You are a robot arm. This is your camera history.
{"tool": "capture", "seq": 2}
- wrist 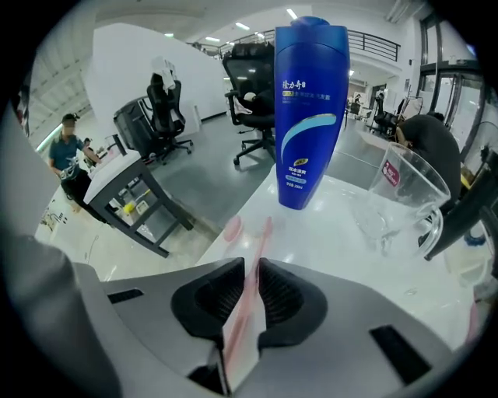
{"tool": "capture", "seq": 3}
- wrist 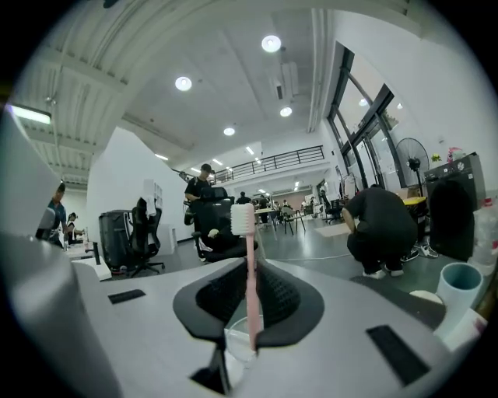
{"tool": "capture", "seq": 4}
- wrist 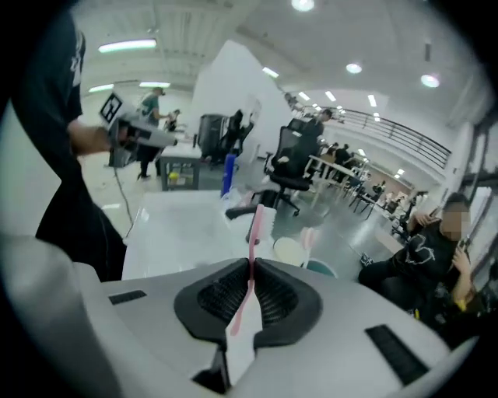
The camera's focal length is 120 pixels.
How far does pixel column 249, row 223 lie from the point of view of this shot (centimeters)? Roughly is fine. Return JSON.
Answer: {"answer_cm": 40}
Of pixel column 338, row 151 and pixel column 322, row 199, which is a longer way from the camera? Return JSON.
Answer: {"answer": "pixel column 338, row 151"}
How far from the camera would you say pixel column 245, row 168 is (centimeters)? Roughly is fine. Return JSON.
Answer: {"answer_cm": 290}
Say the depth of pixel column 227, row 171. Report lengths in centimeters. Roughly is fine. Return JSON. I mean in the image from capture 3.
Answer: {"answer_cm": 731}
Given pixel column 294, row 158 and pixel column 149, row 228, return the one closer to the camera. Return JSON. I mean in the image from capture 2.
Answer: {"answer": "pixel column 294, row 158"}
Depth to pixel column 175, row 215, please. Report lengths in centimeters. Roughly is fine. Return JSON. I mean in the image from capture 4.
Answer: {"answer_cm": 37}
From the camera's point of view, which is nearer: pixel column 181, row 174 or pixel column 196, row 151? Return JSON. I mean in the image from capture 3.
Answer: {"answer": "pixel column 181, row 174"}
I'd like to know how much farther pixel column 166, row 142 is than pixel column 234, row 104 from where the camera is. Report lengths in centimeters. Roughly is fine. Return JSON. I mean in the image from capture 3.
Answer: {"answer_cm": 135}
